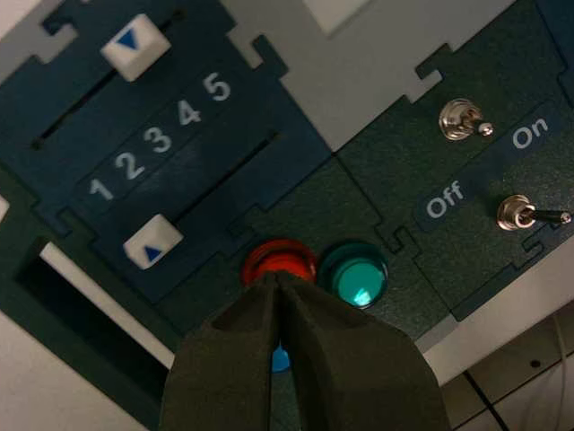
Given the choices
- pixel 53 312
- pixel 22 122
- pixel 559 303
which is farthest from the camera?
pixel 559 303

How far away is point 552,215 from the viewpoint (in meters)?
0.169

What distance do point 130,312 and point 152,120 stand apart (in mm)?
81

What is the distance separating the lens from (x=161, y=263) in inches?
6.19

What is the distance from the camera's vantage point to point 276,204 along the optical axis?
6.36 inches

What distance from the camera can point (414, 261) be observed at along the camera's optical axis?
183 mm

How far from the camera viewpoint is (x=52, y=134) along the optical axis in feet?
0.446

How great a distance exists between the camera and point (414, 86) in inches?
6.38

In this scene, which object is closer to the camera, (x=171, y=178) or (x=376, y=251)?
(x=171, y=178)

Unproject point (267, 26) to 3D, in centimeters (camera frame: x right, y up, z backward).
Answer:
(-0.7, 7.0, -14.4)

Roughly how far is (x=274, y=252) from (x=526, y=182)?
118 mm

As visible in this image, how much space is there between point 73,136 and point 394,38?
12.8cm

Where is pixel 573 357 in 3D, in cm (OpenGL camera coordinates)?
(27.9, -14.0, -40.4)

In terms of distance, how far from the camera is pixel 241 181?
0.156 metres

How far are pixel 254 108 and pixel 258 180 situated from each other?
0.092 ft

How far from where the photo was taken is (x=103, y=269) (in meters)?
0.152

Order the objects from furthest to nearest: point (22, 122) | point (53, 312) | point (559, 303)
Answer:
point (559, 303)
point (53, 312)
point (22, 122)

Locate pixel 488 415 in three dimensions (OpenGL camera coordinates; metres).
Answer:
(0.199, -0.199, -0.401)

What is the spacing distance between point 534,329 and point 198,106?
0.409m

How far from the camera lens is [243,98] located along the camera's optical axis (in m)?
0.148

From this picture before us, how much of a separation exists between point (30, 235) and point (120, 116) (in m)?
0.060

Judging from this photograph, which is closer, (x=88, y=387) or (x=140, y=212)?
(x=140, y=212)

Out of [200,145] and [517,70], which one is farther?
[517,70]
